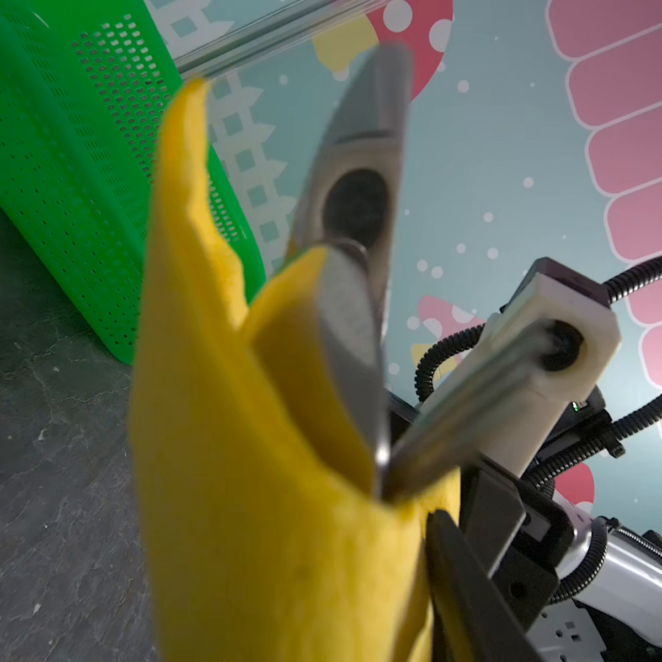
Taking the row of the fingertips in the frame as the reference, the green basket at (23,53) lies above it.
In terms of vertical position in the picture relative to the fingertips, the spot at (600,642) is further down.
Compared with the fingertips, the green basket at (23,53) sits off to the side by 18 cm to the left.
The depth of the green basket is 20 cm.
